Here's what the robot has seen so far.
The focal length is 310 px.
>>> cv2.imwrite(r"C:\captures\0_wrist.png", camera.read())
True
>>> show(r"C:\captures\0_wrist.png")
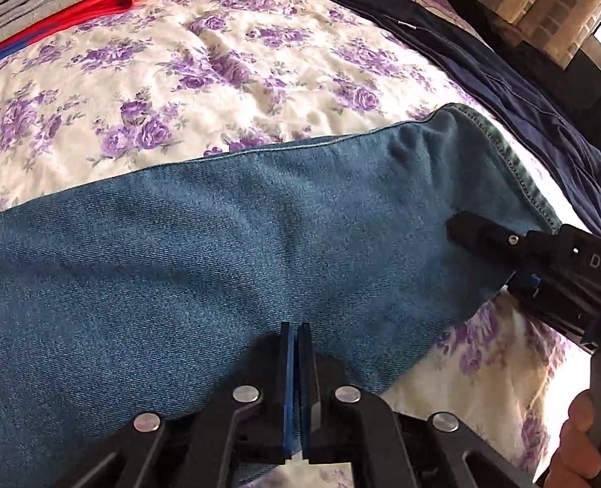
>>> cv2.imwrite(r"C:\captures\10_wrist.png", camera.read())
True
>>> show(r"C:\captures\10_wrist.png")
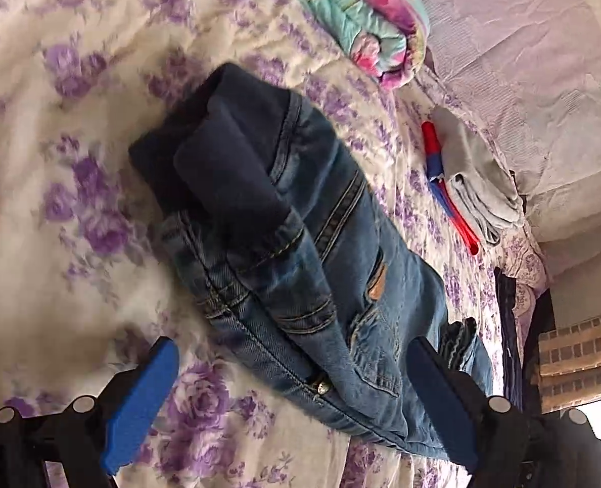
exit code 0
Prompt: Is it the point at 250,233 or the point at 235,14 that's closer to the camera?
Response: The point at 250,233.

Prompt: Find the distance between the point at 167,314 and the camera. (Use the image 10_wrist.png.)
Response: 115 millimetres.

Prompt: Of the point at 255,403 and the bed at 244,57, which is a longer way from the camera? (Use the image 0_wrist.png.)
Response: The bed at 244,57.

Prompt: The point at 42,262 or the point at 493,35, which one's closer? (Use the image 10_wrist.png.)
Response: The point at 42,262.

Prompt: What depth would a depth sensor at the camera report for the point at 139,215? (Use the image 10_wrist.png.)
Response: 118 millimetres.

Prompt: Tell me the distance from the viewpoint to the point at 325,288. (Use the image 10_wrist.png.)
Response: 115 millimetres.

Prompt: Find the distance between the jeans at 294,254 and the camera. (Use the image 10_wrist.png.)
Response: 107 millimetres.

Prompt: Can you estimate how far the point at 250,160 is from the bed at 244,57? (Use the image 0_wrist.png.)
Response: 131 millimetres.

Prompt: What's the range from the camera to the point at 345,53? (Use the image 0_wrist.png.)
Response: 254 millimetres.

